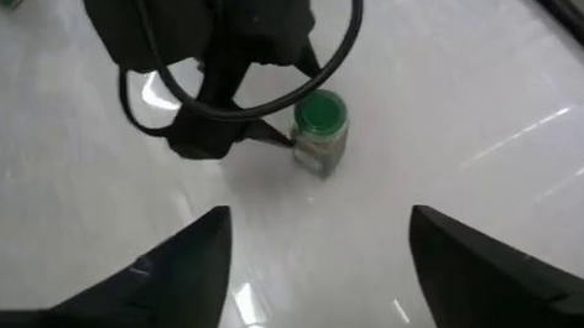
> What distance separates the surface at (415, 78) from the camera, in cm? Number only.
46.4
> From this vantage point, how far off is the surface at (490, 62), in cm? Number only.
46.6
> Would you say the surface at (161, 165) is behind the surface at (535, 312), depth-wise, from the camera's view?
yes
> The surface at (405, 285) is how far from the camera, in cm? Number only.
38.9
> Please tell me the depth of the surface at (249, 270) as seen from the camera. Use cm. Number only.
40.1
> I'd like the distance from the camera to the surface at (350, 147). Use cm. Number only.
43.9
> What is the true 3D distance from the surface at (350, 147) to the surface at (161, 165), in cm? Number only.
20.9
